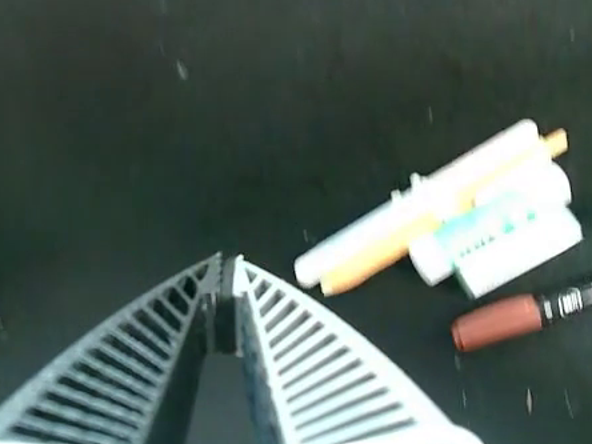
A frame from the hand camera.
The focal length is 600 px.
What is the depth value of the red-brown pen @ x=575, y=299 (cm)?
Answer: ~29.6 cm
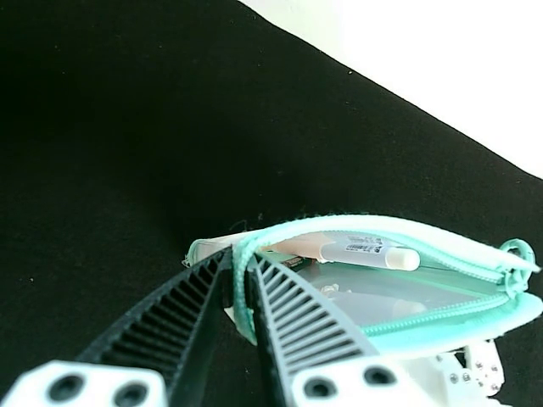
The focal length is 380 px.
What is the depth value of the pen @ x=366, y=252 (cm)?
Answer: ~16.0 cm
